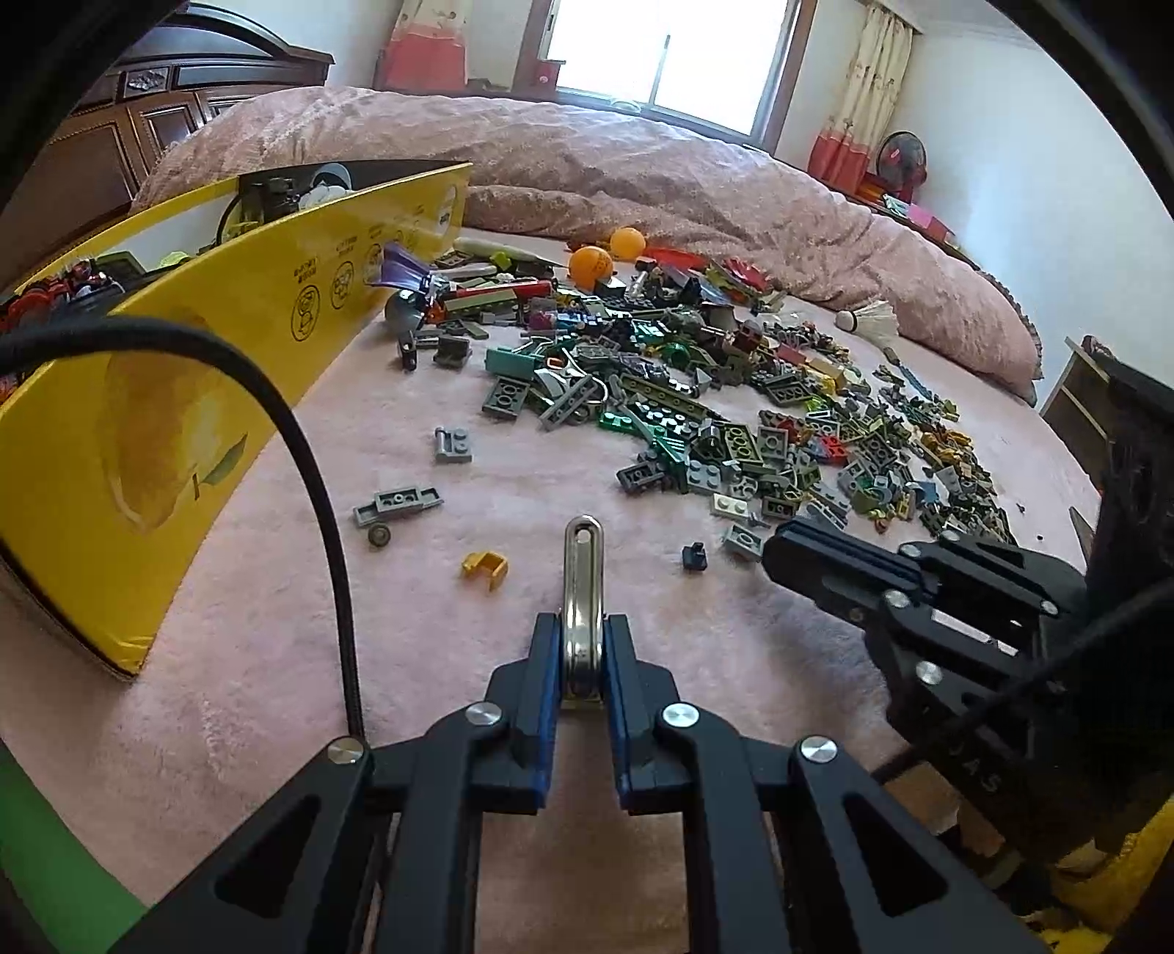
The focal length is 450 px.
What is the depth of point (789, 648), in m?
0.135
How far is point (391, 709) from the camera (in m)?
0.101
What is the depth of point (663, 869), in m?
0.085
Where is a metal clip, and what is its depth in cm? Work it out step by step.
Location: (582, 587)
Opposite edges: (582, 515), (582, 702)
Size in pixels = 702 − 515 = 187 px
Actual size ≈ 5.1 cm
Depth = focal length × actual size ÷ size in pixels = 450 × 5.1 ÷ 187 = 12.3 cm
